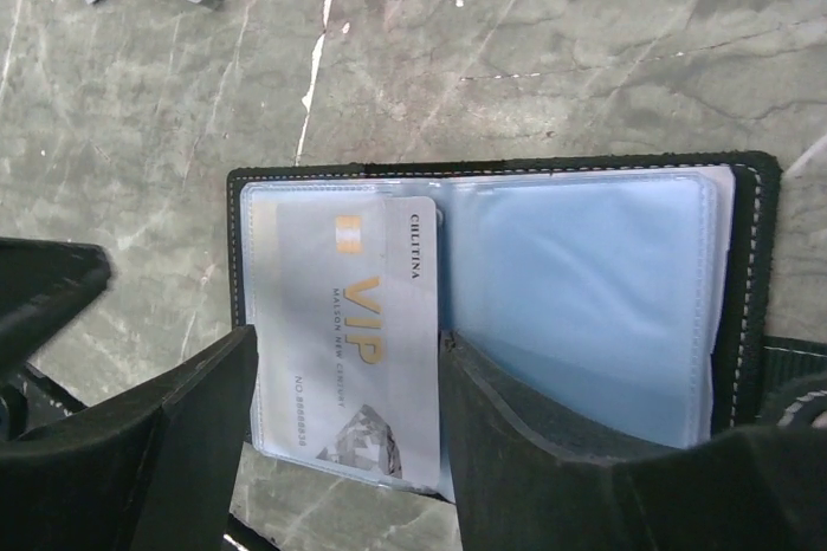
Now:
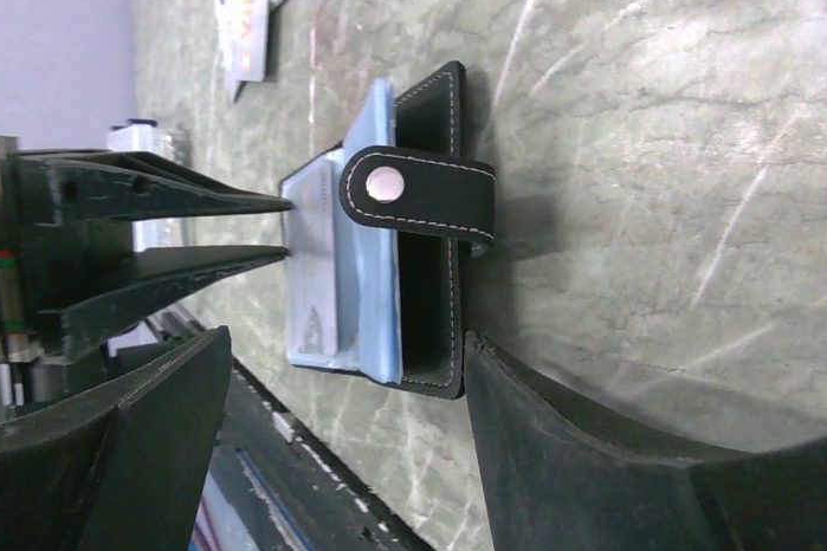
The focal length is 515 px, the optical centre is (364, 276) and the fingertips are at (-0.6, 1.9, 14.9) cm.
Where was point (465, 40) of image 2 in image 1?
[705, 117]
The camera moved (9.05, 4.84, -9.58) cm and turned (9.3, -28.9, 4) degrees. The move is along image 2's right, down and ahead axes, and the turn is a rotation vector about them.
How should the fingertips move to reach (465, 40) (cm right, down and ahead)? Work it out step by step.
In image 1: (705, 117)
Lens distortion: small
Without the rotation = (705, 117) rotated by (-9.3, 28.9, -4) degrees = (1269, 73)
Disparity in x = 1269 − 465 = 804 px
Pixels from centre = 1269 − 364 = 905 px
Depth = (focal length × move right − pixels from centre × move ahead) / disparity = (515 × 9.05 − 905 × (-9.58)) / 804 = (4660.75 − (-8669.9)) / 804 = 13330.65 / 804 = 16.6 cm
Right of the camera = (x − centre x) × depth / focal length = (465 − 364) × 16.6 / 515 = 3.3 cm
Down from the camera = (y − centre y) × depth / focal length = (40 − 276) × 16.6 / 515 = -7.6 cm
From the fingertips = (right, down, depth) − fingertips = (3.3, -7.6, 16.6) − (-0.6, 1.9, 14.9) = (3.9, -9.5, 1.7) cm
Between the fingers? no
